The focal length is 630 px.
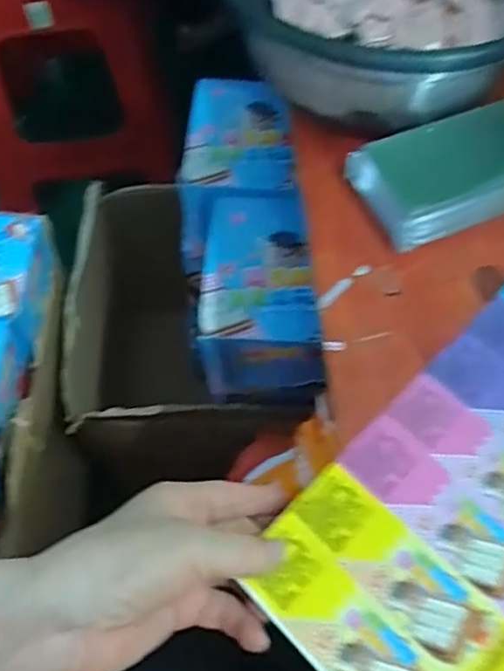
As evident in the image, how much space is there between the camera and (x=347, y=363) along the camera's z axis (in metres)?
0.402

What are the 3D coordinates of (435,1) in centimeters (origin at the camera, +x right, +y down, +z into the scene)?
(15.8, -28.8, 53.6)

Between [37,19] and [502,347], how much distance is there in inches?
36.00

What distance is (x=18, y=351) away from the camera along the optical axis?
73.7 cm

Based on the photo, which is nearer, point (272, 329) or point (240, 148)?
point (272, 329)

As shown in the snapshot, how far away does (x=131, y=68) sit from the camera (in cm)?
126.0

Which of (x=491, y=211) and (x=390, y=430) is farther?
(x=491, y=211)

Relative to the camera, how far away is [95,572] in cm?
28.2

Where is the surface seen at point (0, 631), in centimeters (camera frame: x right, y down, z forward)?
(-10.8, 12.7, 27.2)

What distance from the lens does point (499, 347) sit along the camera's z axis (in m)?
0.396

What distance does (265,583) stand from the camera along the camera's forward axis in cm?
33.3

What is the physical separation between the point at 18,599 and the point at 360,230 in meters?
0.306

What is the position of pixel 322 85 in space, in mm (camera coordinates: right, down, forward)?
(53, -186, 463)

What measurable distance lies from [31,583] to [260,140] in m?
0.527

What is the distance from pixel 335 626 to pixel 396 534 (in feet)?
0.185

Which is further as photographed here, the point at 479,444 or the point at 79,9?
the point at 79,9

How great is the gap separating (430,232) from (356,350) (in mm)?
100

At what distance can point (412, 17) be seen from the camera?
21.15 inches

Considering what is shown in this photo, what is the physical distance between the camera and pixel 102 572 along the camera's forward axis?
282 millimetres

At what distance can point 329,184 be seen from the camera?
0.476 metres

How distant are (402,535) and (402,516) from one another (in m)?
0.010

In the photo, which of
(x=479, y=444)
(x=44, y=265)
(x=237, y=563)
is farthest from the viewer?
(x=44, y=265)

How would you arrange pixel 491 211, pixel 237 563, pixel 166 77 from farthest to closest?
pixel 166 77
pixel 491 211
pixel 237 563
